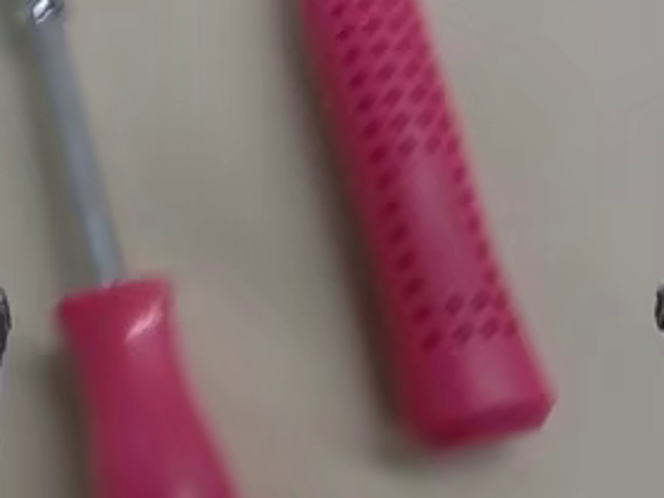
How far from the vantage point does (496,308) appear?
0.152 m

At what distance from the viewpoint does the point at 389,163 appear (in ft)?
0.531

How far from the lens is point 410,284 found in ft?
0.509

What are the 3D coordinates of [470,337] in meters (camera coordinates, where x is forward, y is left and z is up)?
(0.150, -0.022, -0.014)

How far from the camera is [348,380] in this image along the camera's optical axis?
0.155 m

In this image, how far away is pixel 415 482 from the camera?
147 mm

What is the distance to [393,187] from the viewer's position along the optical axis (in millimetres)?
161

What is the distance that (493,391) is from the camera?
0.477 feet

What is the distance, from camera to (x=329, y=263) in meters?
0.163

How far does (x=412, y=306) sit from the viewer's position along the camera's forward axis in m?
0.154
